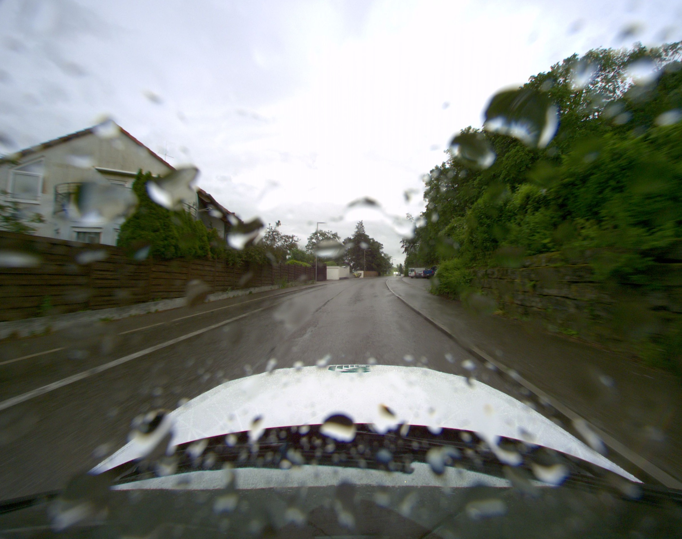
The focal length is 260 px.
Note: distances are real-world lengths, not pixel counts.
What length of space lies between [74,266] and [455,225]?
16.0 metres

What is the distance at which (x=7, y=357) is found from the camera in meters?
4.26

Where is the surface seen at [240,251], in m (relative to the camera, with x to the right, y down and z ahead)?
(-5.93, -0.89, 14.43)

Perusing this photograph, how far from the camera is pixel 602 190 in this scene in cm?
540

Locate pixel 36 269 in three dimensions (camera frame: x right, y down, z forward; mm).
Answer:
(-6873, 24, 5672)

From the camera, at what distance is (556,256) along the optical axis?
609 centimetres

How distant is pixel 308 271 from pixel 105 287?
2341cm

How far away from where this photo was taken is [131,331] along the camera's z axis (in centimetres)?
619

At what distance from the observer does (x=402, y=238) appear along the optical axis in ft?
226

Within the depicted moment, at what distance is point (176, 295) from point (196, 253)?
1.83 m

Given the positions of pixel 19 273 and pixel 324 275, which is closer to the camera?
pixel 19 273

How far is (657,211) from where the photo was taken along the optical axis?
14.7ft

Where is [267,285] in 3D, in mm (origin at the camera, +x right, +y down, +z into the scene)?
(-5835, 1281, 19096)

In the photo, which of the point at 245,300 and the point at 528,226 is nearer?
the point at 528,226

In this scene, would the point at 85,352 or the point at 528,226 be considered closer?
the point at 85,352

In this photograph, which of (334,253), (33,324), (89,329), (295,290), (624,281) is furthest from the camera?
(334,253)

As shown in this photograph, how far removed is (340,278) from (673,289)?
46.1 m

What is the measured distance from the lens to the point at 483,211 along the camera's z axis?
10030 millimetres

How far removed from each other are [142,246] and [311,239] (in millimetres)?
70108

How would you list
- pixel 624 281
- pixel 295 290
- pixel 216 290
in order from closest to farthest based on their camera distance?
1. pixel 624 281
2. pixel 216 290
3. pixel 295 290

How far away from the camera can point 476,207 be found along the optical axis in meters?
10.4

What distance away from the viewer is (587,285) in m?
5.16

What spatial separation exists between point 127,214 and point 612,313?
15065 mm
